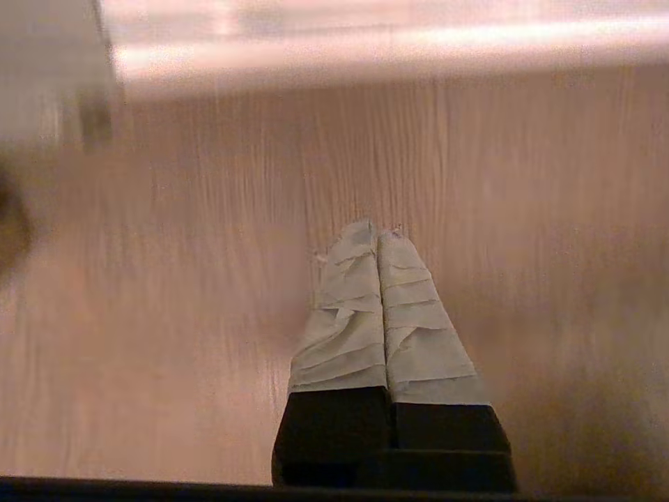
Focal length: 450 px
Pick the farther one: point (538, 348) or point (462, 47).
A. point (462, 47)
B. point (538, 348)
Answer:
B
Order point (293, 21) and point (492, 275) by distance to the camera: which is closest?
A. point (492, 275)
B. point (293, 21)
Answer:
B
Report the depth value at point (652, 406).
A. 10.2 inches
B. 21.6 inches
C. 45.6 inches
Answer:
B
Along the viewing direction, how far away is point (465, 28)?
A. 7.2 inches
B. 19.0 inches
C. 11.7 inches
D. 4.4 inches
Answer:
C
